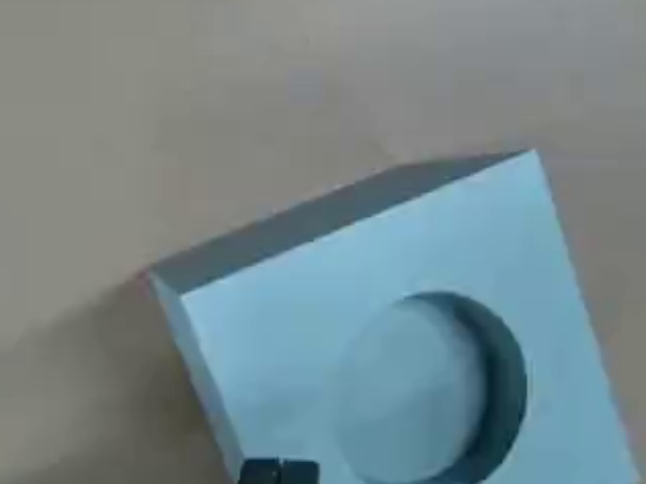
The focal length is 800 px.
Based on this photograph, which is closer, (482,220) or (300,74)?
(482,220)

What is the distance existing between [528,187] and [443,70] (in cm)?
8.3

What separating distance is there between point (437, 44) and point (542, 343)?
4.38 inches

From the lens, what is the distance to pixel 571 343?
0.190m

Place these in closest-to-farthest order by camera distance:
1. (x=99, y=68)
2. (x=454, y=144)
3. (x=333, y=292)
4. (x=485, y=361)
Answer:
(x=333, y=292), (x=485, y=361), (x=99, y=68), (x=454, y=144)

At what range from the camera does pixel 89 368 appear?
0.232 metres

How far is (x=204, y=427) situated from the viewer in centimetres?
24.3

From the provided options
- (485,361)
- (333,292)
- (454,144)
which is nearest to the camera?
(333,292)

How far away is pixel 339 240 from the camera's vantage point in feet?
0.565

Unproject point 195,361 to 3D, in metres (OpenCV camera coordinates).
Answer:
(-0.031, 0.029, 0.195)

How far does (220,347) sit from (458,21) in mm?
145

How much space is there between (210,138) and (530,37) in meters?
0.112

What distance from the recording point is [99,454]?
0.235 m

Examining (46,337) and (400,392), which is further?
(46,337)

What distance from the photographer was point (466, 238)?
0.181m

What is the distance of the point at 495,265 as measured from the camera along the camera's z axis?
0.600 ft

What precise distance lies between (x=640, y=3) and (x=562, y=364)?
0.150 m

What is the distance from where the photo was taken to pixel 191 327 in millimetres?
167

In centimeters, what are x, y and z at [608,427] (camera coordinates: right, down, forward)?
(7.0, 4.6, 19.5)

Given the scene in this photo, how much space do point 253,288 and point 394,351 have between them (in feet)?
0.142

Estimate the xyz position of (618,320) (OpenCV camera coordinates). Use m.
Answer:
(0.104, 0.028, 0.280)

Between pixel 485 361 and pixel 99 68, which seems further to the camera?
pixel 99 68

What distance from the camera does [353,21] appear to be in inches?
9.70
